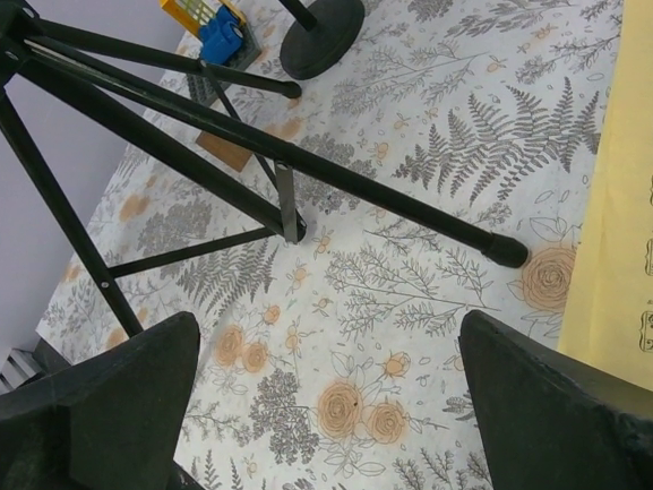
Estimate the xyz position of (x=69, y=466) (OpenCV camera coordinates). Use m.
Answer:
(-0.040, 0.035, 0.076)

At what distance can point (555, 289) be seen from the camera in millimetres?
289

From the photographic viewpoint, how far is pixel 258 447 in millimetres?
382

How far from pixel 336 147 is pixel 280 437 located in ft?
0.87

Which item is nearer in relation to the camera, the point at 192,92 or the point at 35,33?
the point at 35,33

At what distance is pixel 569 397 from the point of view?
0.08m

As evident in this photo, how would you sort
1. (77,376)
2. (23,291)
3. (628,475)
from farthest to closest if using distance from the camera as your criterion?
1. (23,291)
2. (77,376)
3. (628,475)

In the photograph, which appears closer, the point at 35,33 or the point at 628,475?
the point at 628,475

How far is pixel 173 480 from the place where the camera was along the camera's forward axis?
0.43 meters

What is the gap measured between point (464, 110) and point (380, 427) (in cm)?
25.0

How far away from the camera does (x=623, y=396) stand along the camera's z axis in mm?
79

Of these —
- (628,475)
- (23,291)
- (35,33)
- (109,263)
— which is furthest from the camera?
(23,291)

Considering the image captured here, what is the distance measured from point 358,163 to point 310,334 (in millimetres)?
159

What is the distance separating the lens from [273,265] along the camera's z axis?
46.2cm

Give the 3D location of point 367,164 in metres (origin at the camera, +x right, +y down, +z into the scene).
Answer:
(0.036, -0.071, 0.436)

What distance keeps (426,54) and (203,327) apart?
0.34 m

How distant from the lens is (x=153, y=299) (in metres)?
0.57

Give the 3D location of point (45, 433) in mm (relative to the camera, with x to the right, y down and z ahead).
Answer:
(-41, 27, 70)

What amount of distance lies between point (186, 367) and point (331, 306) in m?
0.27

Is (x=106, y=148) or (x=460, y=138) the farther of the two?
(x=106, y=148)

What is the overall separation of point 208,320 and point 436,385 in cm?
26.0

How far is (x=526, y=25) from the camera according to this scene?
386mm

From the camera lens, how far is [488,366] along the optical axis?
4.79 inches
